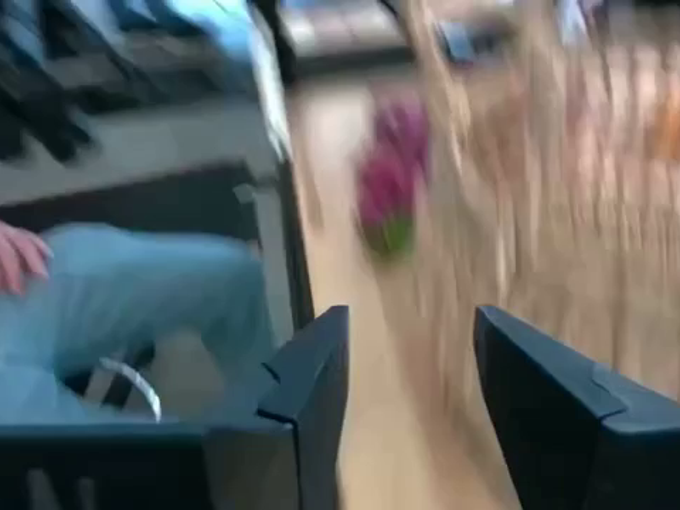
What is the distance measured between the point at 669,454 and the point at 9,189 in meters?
2.06

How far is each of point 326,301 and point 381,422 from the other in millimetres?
121

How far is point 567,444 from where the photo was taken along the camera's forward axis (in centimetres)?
6.4

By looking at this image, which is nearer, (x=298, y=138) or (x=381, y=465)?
(x=381, y=465)

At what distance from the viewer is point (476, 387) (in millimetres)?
374

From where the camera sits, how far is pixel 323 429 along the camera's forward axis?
7.7 cm

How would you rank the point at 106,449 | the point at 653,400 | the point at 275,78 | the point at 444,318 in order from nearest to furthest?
the point at 106,449 → the point at 653,400 → the point at 444,318 → the point at 275,78

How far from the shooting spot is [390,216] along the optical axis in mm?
437

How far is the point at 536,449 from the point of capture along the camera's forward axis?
0.242ft

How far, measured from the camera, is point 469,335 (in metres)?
0.40

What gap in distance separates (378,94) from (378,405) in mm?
386

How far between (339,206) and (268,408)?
43.5 centimetres

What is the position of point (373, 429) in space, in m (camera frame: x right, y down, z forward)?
(0.027, 0.139, 0.366)

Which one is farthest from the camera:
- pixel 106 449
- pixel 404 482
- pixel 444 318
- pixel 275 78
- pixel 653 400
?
pixel 275 78

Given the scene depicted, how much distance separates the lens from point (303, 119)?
1.864ft

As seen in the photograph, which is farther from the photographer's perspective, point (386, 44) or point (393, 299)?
point (386, 44)

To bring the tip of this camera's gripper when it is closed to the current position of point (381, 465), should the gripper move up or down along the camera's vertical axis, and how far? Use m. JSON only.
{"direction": "down", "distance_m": 0.142}

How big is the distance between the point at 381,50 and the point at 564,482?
0.62 m

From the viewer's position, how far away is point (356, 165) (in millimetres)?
520

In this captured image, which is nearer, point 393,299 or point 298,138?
point 393,299

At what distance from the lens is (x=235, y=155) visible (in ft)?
5.53

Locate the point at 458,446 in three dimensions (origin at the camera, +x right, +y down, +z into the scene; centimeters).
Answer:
(9.2, 14.9, 35.1)

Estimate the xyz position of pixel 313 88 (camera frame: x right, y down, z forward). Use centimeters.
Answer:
(-3.2, -21.4, 59.7)

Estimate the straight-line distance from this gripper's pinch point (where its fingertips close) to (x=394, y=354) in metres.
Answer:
0.30

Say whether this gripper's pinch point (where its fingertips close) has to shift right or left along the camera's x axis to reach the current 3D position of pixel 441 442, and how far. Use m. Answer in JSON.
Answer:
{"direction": "right", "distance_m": 0.059}

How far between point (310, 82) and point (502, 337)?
0.58 meters

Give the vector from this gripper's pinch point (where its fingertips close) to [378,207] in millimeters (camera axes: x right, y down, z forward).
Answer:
(18, -64, 334)
